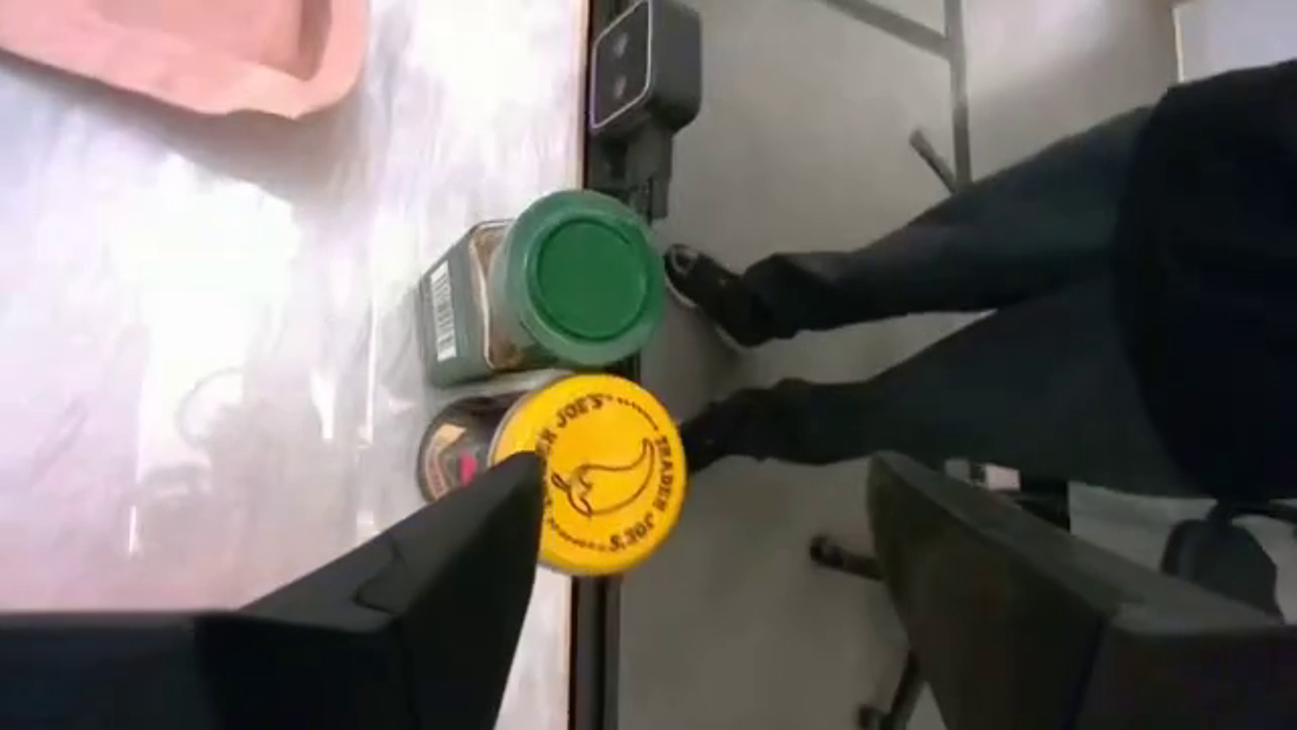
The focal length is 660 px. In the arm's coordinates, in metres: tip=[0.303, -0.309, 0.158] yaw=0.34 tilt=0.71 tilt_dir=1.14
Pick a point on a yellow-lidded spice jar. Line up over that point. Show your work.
Yellow-lidded spice jar: pixel (590, 473)
Spot straight below the gripper: (601, 481)
Error right in the picture ≈ -0.002 m
Error up in the picture ≈ 0.002 m
Picture right, in the arm's axes = (cos(yaw), sin(yaw)) = (cos(0.34), sin(0.34)) = (0.943, 0.333)
Picture up, in the arm's axes = (-sin(yaw), cos(yaw)) = (-0.333, 0.943)
Move = error right × picture right + error up × picture up = -0.002 × (0.943, 0.333) + 0.002 × (-0.333, 0.943) = (-0.003, 0.001) m
Target = tip + move = (0.303, -0.309) + (-0.003, 0.001) = (0.300, -0.308) m
Length of the move = √((-0.003)² + 0.001²) = 0.003 m
Already lined up (within 0.02 m)? 0.003 < 0.02, so yes
